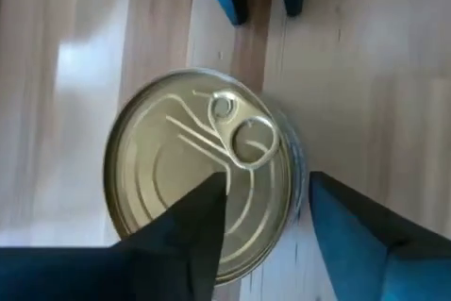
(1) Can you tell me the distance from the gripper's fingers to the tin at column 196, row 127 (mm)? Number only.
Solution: 37
